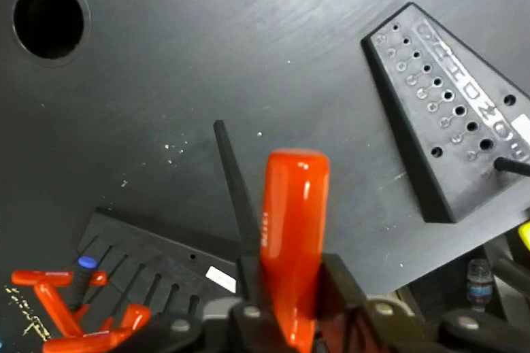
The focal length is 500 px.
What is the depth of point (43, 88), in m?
0.522
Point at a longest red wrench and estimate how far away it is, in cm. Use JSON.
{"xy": [296, 206], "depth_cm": 15.8}
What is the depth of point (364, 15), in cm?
48.1
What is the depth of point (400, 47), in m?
0.470
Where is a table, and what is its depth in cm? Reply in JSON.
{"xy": [137, 111], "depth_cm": 52.2}
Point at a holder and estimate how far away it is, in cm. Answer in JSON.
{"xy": [164, 257], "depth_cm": 54.1}
